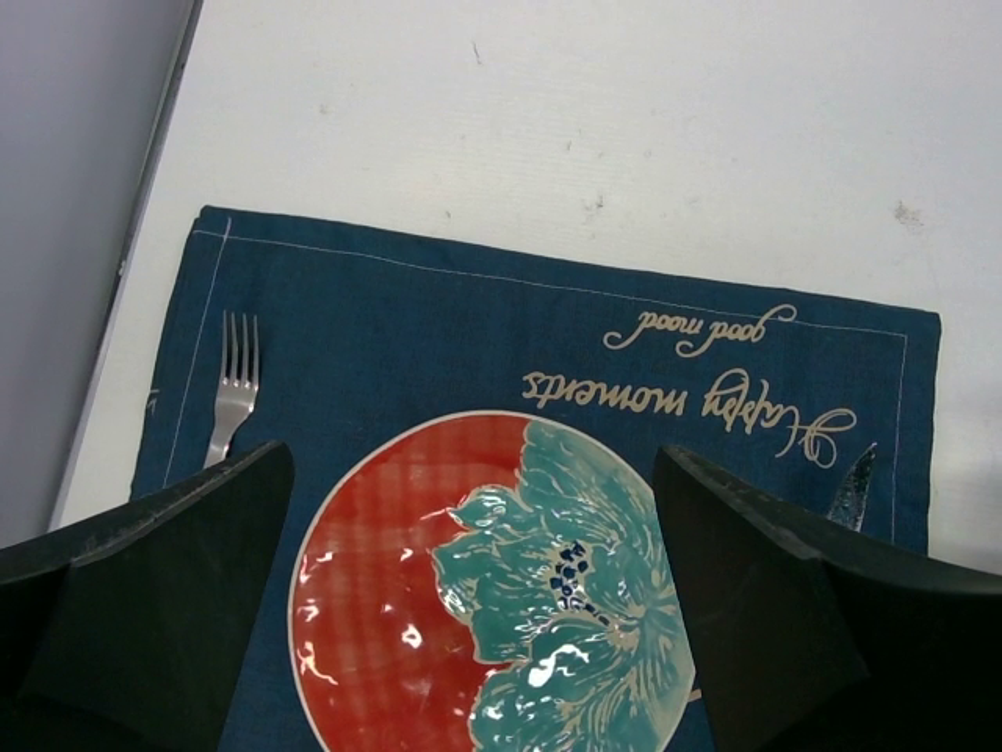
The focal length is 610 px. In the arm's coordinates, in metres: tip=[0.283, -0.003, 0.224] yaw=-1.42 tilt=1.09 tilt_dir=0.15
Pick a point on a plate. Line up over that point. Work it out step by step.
Plate: at (486, 603)
Going straight down, the gripper lands at: (484, 488)
Offset right in the picture ~ 0.001 m
Offset up in the picture ~ -0.062 m
Picture right, in the arm's axes = (cos(yaw), sin(yaw)) = (cos(-1.42), sin(-1.42)) = (0.150, -0.989)
Picture up, in the arm's axes = (-sin(yaw), cos(yaw)) = (0.989, 0.150)
Move = offset right * picture right + offset up * picture up = 0.001 * (0.150, -0.989) + (-0.062) * (0.989, 0.150) = (-0.061, -0.010) m
Goal = tip + move = (0.283, -0.003) + (-0.061, -0.010) = (0.222, -0.013) m
Distance to move = sqrt((-0.061)**2 + (-0.010)**2) = 0.062 m
Already lined up (within 0.02 m)? 0.062 >= 0.02, so no
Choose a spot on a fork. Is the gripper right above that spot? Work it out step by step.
Fork: at (241, 356)
Going straight down, the gripper lands at: (484, 488)
Offset right in the picture ~ -0.148 m
Offset up in the picture ~ 0.078 m
Picture right, in the arm's axes = (cos(yaw), sin(yaw)) = (cos(-1.42), sin(-1.42)) = (0.150, -0.989)
Picture up, in the arm's axes = (-sin(yaw), cos(yaw)) = (0.989, 0.150)
Move = offset right * picture right + offset up * picture up = -0.148 * (0.150, -0.989) + 0.078 * (0.989, 0.150) = (0.055, 0.158) m
Goal = tip + move = (0.283, -0.003) + (0.055, 0.158) = (0.338, 0.155) m
Distance to move = sqrt(0.055**2 + 0.158**2) = 0.167 m
Lined up (within 0.02 m)? 0.167 >= 0.02, so no
